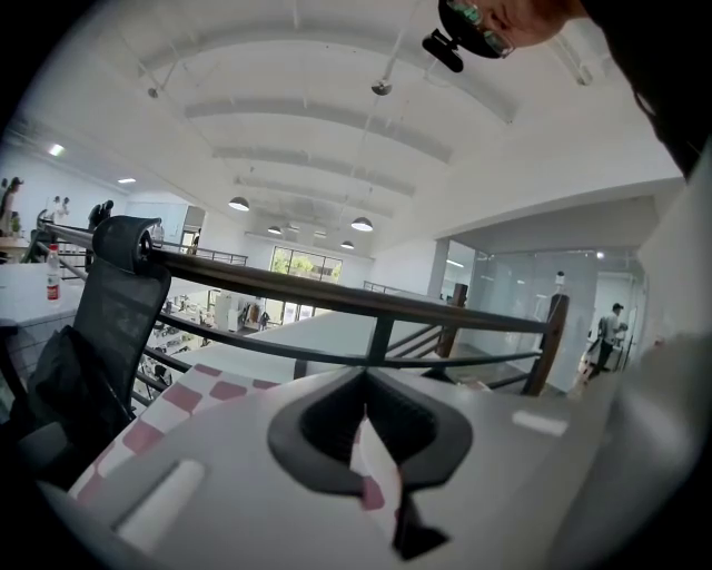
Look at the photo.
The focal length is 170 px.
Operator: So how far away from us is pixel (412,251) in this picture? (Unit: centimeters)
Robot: 399.1 cm
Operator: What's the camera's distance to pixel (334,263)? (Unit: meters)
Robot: 5.348 m
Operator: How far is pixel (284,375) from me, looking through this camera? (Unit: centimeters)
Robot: 161.5 cm
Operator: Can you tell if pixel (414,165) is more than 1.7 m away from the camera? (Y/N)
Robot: Y
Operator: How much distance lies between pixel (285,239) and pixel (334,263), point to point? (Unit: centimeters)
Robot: 184.0 cm
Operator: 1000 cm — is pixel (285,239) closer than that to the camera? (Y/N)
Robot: Y
